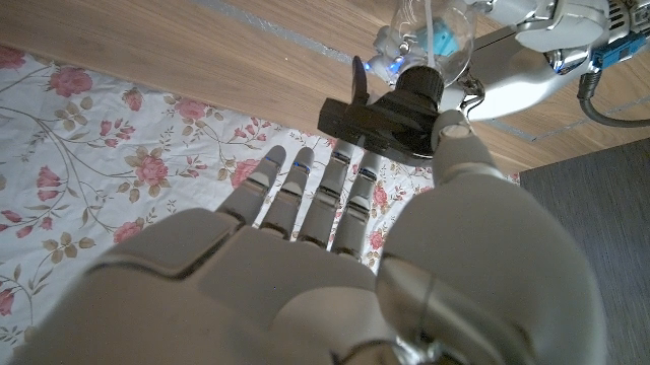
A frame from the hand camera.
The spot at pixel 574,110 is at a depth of 0.475 metres.
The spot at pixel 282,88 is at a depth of 0.467 metres.
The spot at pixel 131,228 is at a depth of 0.440 metres.
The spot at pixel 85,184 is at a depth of 0.424 metres.
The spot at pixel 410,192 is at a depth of 0.748 metres.
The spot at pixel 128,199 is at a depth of 0.448 metres.
